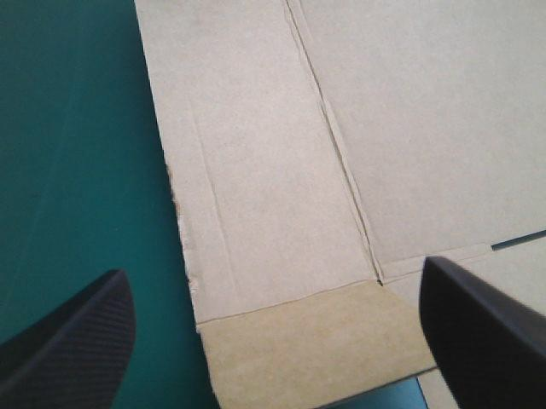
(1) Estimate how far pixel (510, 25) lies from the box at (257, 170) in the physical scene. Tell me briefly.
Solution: I get 20.4 cm.
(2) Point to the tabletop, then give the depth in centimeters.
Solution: (78, 128), 29.0 cm
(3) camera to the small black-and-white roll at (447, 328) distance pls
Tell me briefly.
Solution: I don't see any small black-and-white roll in this image.
